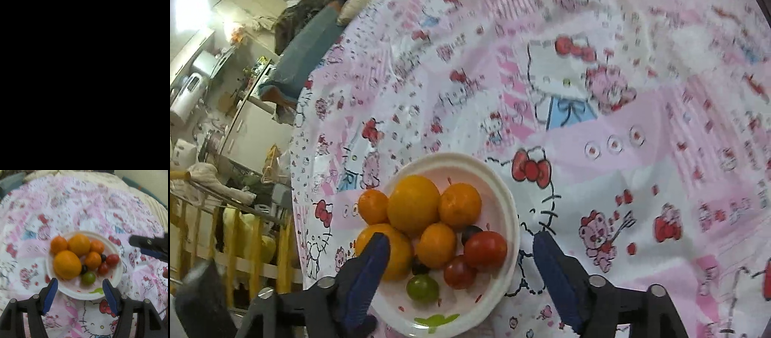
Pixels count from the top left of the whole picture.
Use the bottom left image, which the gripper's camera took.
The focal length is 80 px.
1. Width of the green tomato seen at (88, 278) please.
Approx. 1.4 in.
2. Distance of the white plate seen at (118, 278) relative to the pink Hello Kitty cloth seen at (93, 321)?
Approx. 4.8 in.
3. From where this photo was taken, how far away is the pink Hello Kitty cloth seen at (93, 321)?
Approx. 6.3 in.
